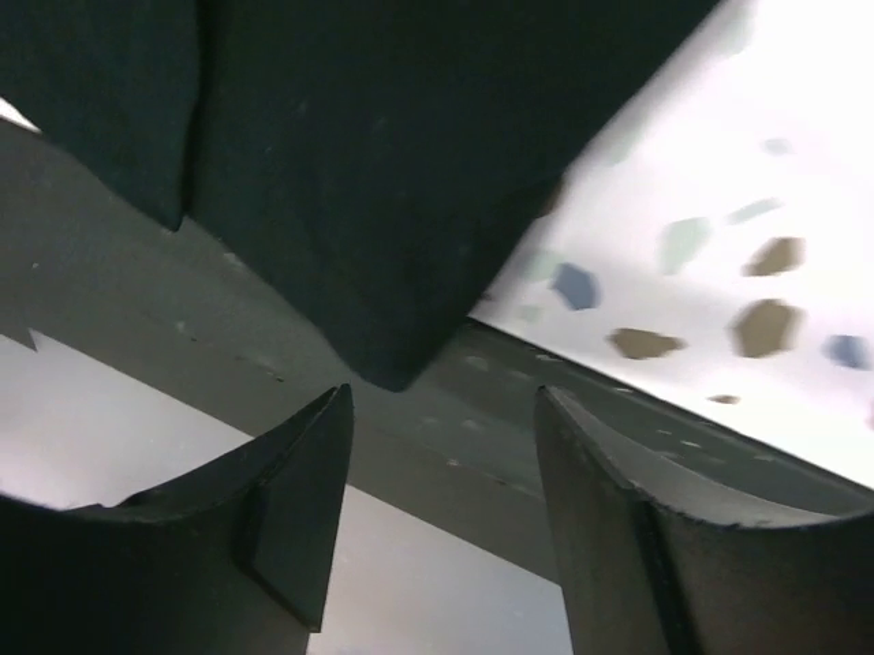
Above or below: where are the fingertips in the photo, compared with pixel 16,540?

Above.

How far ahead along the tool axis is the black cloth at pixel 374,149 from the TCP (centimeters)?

5.1 cm.

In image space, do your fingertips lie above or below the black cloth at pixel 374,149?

Below.

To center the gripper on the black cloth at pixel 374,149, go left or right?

Left.

